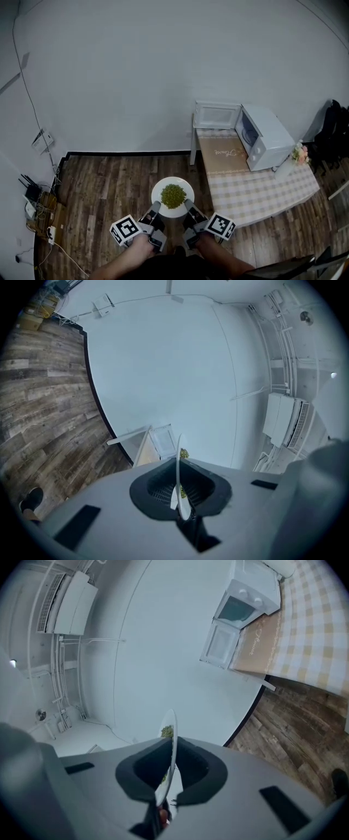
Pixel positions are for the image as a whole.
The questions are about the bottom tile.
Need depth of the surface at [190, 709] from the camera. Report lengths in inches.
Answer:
46
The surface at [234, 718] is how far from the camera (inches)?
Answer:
44
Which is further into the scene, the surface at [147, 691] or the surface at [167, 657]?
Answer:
surface at [147, 691]
